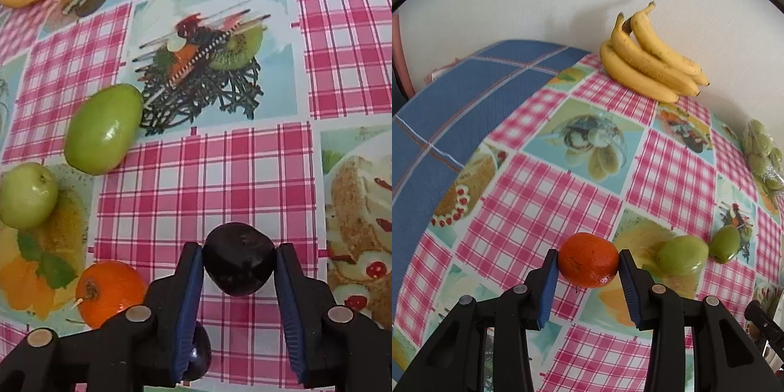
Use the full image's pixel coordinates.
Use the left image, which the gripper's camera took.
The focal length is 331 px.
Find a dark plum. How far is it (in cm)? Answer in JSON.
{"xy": [238, 264], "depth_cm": 11.2}
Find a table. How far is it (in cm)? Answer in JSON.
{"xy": [390, 34], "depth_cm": 15.5}
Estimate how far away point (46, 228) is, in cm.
19.1
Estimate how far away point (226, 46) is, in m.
0.187
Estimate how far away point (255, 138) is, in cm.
16.2
